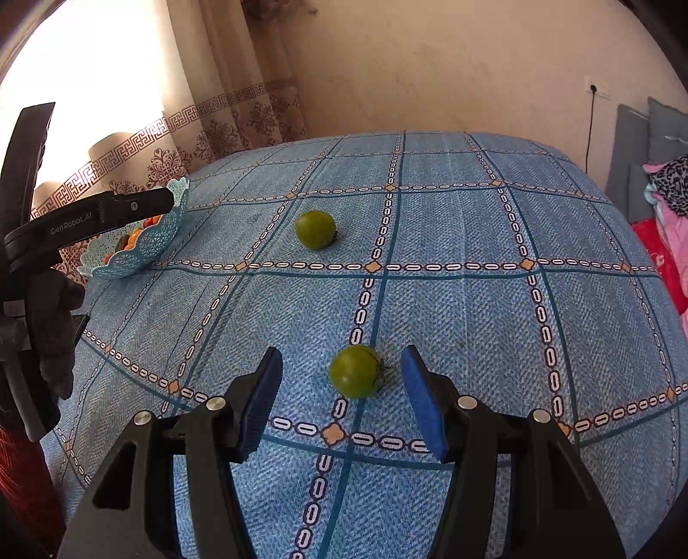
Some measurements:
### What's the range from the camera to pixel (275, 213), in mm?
That's 305 mm.

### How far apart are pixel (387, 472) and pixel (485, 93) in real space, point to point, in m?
It's about 1.362 m.

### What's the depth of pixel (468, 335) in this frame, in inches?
Looks like 6.0 in.

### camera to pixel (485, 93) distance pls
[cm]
Its depth is about 83.9 cm.

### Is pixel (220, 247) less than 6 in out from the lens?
no

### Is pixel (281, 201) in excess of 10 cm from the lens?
yes

